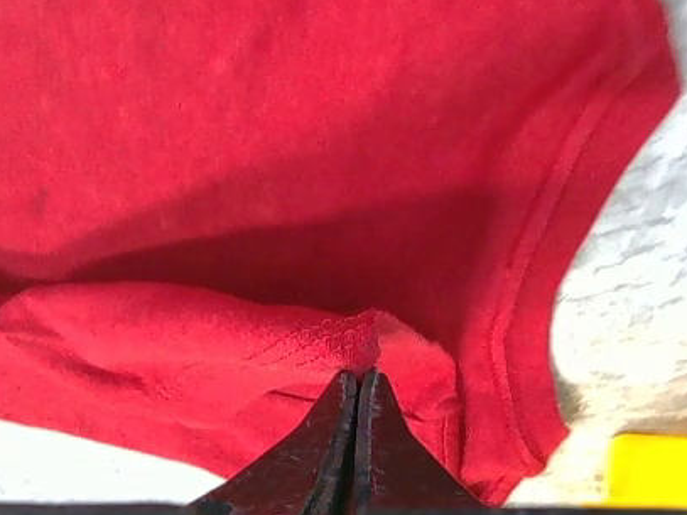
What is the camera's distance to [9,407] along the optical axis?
36.6 centimetres

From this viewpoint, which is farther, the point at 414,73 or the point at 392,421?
the point at 414,73

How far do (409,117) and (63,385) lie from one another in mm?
221

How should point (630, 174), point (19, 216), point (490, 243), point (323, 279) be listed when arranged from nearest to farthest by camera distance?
1. point (630, 174)
2. point (490, 243)
3. point (323, 279)
4. point (19, 216)

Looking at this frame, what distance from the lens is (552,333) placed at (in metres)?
0.259

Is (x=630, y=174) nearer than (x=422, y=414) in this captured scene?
Yes

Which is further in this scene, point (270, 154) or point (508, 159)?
point (270, 154)

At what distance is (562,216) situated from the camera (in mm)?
235

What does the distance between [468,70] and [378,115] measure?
3.5 centimetres

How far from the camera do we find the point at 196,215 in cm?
27.7

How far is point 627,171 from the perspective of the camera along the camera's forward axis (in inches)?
8.76

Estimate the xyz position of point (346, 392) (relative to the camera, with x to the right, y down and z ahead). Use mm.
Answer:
(1, 26, 125)

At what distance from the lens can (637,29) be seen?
202 mm

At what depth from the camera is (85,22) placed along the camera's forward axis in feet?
0.822

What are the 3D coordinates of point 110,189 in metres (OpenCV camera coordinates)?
(-0.096, -0.027, 0.282)

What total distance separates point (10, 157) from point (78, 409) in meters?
0.135

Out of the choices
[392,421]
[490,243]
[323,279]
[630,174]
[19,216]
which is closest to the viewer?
[392,421]

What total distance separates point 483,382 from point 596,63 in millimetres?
134

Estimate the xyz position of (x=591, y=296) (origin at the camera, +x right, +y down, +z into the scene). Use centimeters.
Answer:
(9.5, 1.5, 24.7)

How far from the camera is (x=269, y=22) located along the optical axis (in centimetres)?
23.2

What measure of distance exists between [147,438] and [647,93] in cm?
28.2

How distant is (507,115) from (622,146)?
0.039 meters

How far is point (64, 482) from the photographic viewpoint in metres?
0.391
